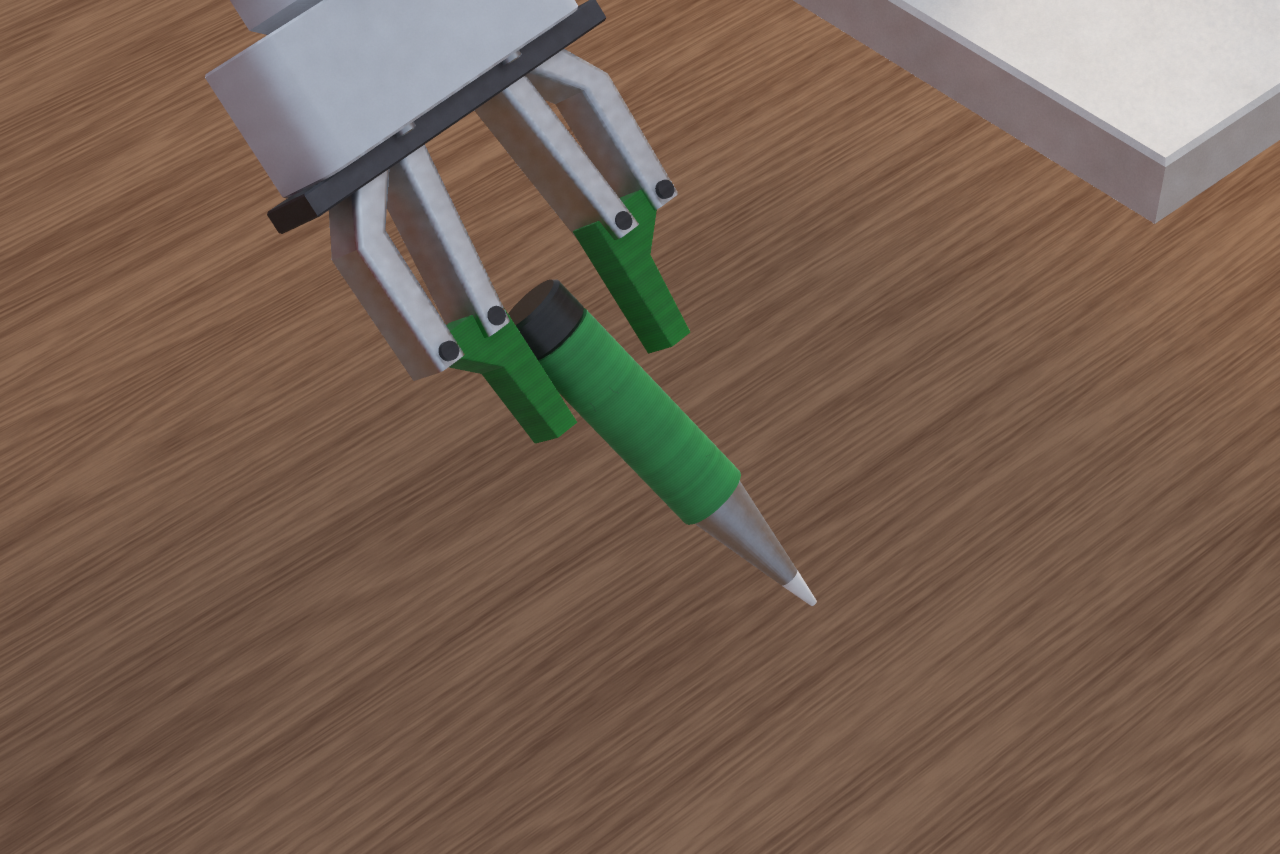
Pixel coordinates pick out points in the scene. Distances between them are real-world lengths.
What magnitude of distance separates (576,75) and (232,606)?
1.23m

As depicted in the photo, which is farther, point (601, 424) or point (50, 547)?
point (50, 547)

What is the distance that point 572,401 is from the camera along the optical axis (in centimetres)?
60.4

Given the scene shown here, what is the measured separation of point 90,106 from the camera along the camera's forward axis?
2193 mm

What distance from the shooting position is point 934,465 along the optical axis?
189.2 centimetres

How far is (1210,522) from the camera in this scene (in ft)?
6.08

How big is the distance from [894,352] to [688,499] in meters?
1.38

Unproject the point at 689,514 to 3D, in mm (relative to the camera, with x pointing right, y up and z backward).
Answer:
(12, -21, -614)

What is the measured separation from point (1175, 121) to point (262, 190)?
129.6 centimetres

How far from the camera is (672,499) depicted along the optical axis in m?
0.61

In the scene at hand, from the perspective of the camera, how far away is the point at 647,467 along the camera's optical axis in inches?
23.96

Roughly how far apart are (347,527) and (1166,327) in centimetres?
65.4

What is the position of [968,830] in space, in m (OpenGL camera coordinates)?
(0.211, -0.259, -1.658)

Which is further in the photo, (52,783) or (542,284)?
(52,783)

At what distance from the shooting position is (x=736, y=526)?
0.62m

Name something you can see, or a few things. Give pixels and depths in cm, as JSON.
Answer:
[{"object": "marker", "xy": [648, 429], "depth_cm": 60.4}]

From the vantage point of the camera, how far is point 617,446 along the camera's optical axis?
60.8cm

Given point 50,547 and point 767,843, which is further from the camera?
point 50,547
